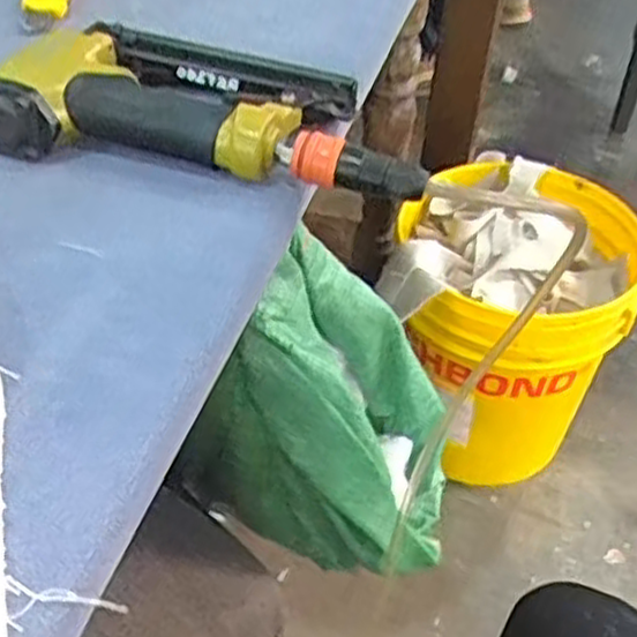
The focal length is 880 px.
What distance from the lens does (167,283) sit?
444 millimetres

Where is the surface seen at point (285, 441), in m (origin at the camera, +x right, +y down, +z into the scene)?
(-0.023, 0.088, 0.618)

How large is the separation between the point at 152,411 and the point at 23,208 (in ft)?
0.55

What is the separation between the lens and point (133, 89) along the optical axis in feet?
1.77

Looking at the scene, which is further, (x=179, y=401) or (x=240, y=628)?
(x=240, y=628)

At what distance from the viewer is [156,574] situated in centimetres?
65.2

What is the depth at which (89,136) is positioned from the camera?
20.73 inches

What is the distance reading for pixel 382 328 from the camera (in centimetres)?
72.6

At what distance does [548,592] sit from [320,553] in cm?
18.4

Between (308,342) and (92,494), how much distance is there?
289 millimetres

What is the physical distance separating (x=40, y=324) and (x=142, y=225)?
9.0cm

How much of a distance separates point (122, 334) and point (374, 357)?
34.5 cm

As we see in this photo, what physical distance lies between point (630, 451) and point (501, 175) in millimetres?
461

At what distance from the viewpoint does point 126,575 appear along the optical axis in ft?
2.10

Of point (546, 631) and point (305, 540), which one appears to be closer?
point (546, 631)

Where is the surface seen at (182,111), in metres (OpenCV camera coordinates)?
(-0.081, -0.123, 0.533)

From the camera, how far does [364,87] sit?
650 mm

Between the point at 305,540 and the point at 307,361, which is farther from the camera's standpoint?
the point at 305,540

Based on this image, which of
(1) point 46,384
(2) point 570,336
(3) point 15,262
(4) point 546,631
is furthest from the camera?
(2) point 570,336

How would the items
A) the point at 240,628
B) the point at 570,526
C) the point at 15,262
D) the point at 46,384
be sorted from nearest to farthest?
1. the point at 46,384
2. the point at 15,262
3. the point at 240,628
4. the point at 570,526

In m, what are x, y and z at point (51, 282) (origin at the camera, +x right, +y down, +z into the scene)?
(-0.134, -0.018, 0.438)

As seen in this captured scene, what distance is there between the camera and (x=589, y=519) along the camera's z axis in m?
1.25

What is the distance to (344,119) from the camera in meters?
0.57
